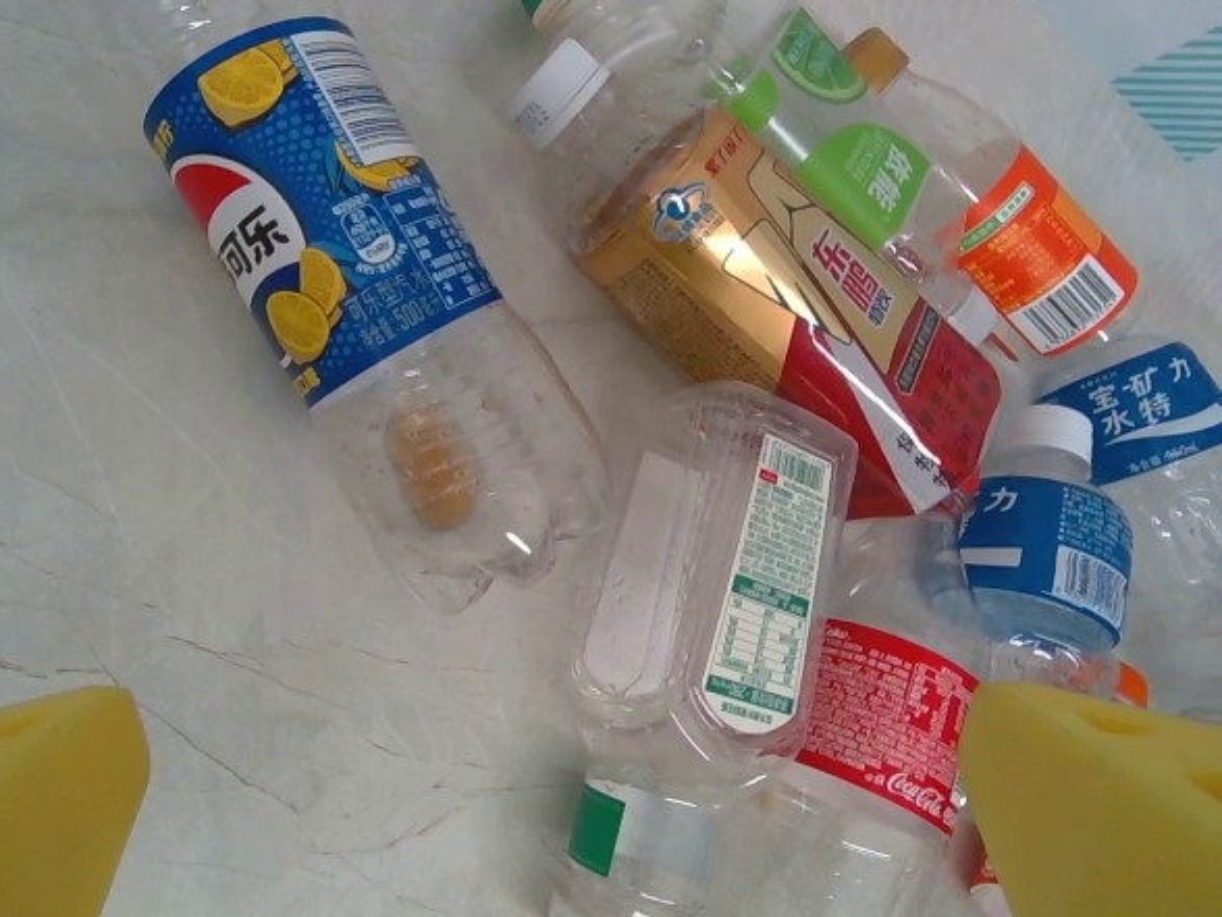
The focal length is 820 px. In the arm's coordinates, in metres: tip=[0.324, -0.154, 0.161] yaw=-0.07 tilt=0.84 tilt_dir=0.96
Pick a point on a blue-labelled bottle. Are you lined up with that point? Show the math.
Blue-labelled bottle: at (329, 231)
Where the gripper would land if lowered straight down: (277, 665)
Offset right in the picture ≈ -0.009 m, after correcting for the viewing angle (in raw pixels, the point is right of the landing spot)
Offset up in the picture ≈ 0.095 m
Picture right, in the arm's axes = (cos(yaw), sin(yaw)) = (cos(-0.07), sin(-0.07)) = (0.998, -0.070)
Picture up, in the arm's axes = (-sin(yaw), cos(yaw)) = (0.070, 0.998)
Move = offset right · picture right + offset up · picture up = -0.009 · (0.998, -0.070) + 0.095 · (0.070, 0.998) = (-0.002, 0.095) m
Target = tip + move = (0.324, -0.154) + (-0.002, 0.095) = (0.322, -0.059) m
Length of the move = √((-0.002)² + 0.095²) = 0.095 m
Lined up (within 0.02 m)? 0.095 ≥ 0.02, so no
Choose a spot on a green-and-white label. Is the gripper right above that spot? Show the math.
Green-and-white label: at (767, 583)
Where the gripper would land if lowered straight down: (277, 665)
Offset right in the picture ≈ 0.111 m
Offset up in the picture ≈ 0.021 m
Picture right, in the arm's axes = (cos(yaw), sin(yaw)) = (cos(-0.07), sin(-0.07)) = (0.998, -0.070)
Picture up, in the arm's axes = (-sin(yaw), cos(yaw)) = (0.070, 0.998)
Move = offset right · picture right + offset up · picture up = 0.111 · (0.998, -0.070) + 0.021 · (0.070, 0.998) = (0.112, 0.013) m
Target = tip + move = (0.324, -0.154) + (0.112, 0.013) = (0.436, -0.141) m
Length of the move = √(0.112² + 0.013²) = 0.113 m
Lined up (within 0.02 m)? 0.113 ≥ 0.02, so no
